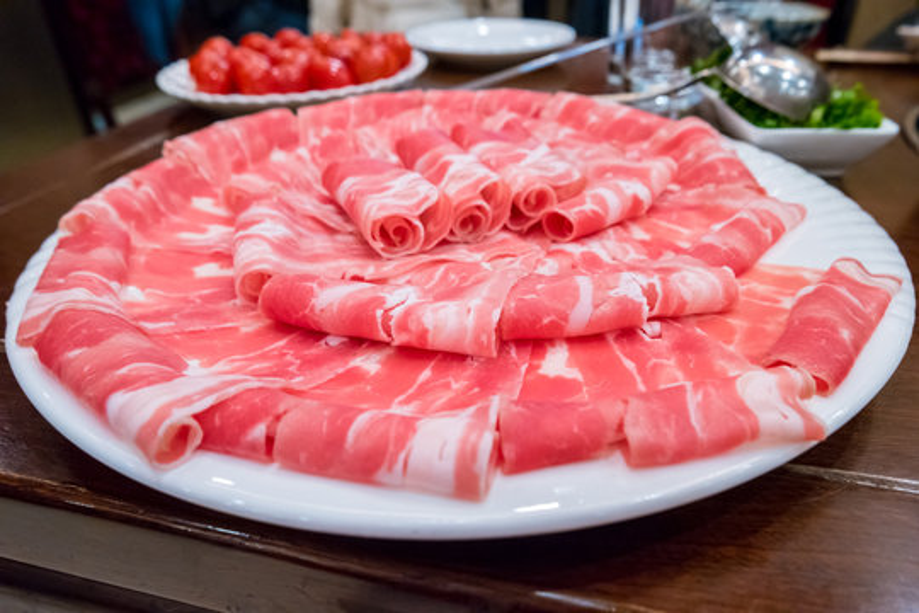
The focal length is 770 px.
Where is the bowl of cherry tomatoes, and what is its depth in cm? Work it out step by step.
Location: (290, 68)
Opposite edges: (157, 82), (426, 58)
Span in pixels = √((426 - 157)² + (82 - 58)²) = 270 px
Actual span ≈ 20.6 cm
Distance = focal length × actual span / span in pixels = 770 × 20.6 / 270 = 58.7 cm
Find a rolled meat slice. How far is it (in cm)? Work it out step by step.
Location: (393, 446)
Opposite edges: (276, 436), (496, 453)
Span in pixels = √((496 - 276)² + (453 - 436)²) = 221 px
Actual span ≈ 6.5 cm
Distance = focal length × actual span / span in pixels = 770 × 6.5 / 221 = 22.6 cm
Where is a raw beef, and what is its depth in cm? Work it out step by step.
Location: (426, 322)
Opposite edges: (38, 288), (889, 295)
Span in pixels = √((889 - 38)² + (295 - 288)²) = 851 px
Actual span ≈ 32.4 cm
Distance = focal length × actual span / span in pixels = 770 × 32.4 / 851 = 29.3 cm
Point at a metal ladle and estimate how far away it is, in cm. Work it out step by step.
Location: (759, 80)
Opposite edges: (606, 96), (826, 79)
Span in pixels = √((826 - 606)² + (96 - 79)²) = 221 px
Actual span ≈ 13.5 cm
Distance = focal length × actual span / span in pixels = 770 × 13.5 / 221 = 47.0 cm
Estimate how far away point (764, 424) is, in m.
0.230
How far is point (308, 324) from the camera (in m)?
0.294
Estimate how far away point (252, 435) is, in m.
0.235
